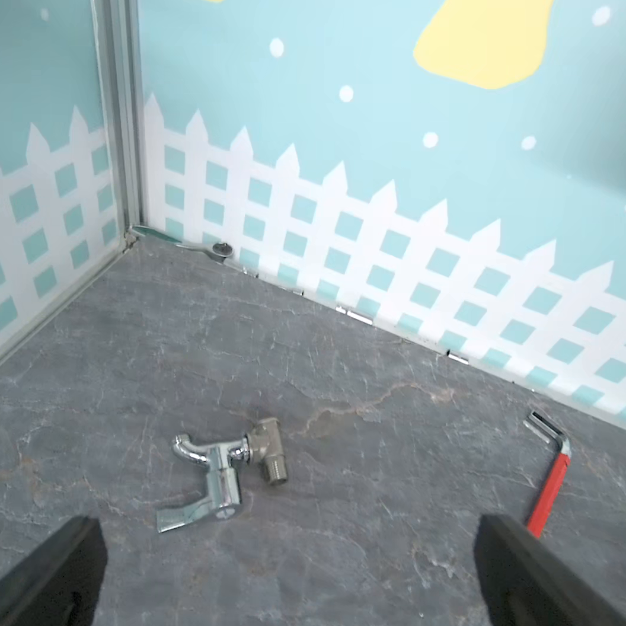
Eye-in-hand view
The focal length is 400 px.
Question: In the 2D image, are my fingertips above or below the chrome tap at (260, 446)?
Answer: below

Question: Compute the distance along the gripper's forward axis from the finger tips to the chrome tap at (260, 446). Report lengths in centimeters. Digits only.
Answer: 20.1

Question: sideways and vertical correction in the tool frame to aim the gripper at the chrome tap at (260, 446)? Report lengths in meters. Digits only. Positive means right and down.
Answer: [-0.018, 0.164]

